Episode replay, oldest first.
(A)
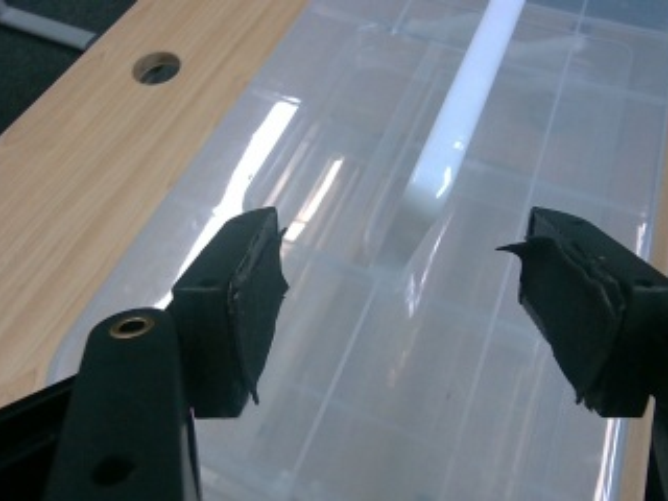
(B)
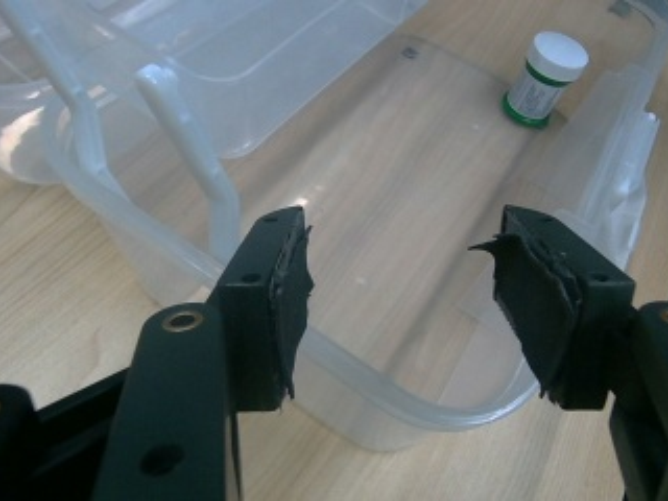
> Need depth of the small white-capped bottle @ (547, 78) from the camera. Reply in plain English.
It's about 30.3 centimeters away.
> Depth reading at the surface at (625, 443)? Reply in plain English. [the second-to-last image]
Maybe 28.7 centimeters.
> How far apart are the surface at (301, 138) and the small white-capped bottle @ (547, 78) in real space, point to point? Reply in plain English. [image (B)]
Estimated: 17.6 centimeters.
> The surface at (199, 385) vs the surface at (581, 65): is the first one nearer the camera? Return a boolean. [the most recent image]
true
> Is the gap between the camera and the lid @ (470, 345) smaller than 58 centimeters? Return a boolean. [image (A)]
true
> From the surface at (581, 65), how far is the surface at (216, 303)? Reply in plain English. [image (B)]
About 31.8 centimeters, straight-line.
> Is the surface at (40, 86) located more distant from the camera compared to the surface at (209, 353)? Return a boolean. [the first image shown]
true
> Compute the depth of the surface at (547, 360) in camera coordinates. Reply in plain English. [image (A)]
Close to 31.4 centimeters.
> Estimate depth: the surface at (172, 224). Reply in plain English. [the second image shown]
26.3 centimeters, roughly.
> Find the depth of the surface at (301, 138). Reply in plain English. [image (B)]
30.9 centimeters.
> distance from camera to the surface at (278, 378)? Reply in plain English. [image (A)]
I'd say 32.4 centimeters.
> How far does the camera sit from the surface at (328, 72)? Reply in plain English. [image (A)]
It's 46.1 centimeters away.
